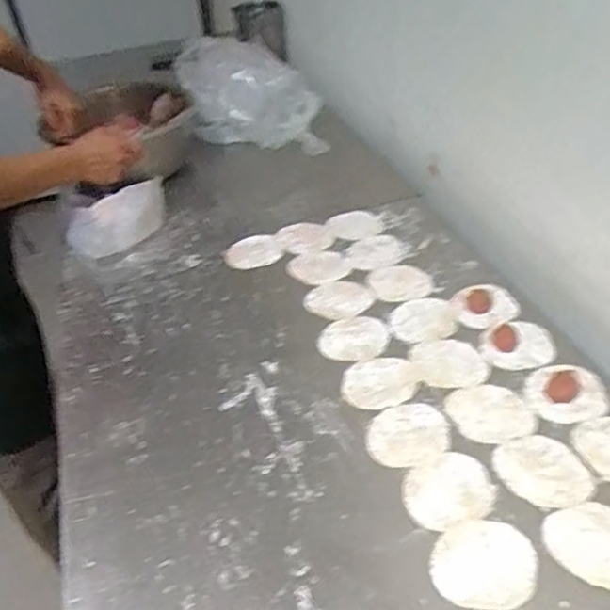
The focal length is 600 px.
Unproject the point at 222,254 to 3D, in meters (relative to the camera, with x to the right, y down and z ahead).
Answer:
(-0.126, -0.077, 0.921)

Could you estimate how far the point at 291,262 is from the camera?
890 millimetres

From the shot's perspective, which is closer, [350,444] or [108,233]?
[350,444]

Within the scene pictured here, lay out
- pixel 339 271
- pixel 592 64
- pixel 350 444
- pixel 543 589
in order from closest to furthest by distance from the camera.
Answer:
pixel 543 589 < pixel 350 444 < pixel 339 271 < pixel 592 64

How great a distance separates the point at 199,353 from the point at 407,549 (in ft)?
1.172

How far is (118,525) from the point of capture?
591mm

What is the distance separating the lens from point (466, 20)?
1.030 meters

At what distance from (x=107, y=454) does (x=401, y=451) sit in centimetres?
31.8

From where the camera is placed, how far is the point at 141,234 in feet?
3.174

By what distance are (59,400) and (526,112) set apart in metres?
0.876

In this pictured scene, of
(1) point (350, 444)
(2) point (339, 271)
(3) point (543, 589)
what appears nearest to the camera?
(3) point (543, 589)

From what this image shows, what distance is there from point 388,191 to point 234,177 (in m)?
0.276

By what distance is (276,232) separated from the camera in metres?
0.950

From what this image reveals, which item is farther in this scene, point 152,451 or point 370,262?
point 370,262

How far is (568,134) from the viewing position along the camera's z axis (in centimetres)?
103.4

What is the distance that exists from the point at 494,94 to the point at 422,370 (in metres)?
0.591

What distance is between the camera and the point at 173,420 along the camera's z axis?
68.6 centimetres

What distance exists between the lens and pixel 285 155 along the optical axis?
1.113 metres

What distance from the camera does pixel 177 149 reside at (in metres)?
1.057

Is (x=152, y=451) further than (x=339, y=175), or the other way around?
(x=339, y=175)

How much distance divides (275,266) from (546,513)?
0.494m

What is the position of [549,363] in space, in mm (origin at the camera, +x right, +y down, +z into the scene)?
(282, 68, 696)

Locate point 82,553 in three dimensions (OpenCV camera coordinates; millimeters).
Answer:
(-209, 233, 566)
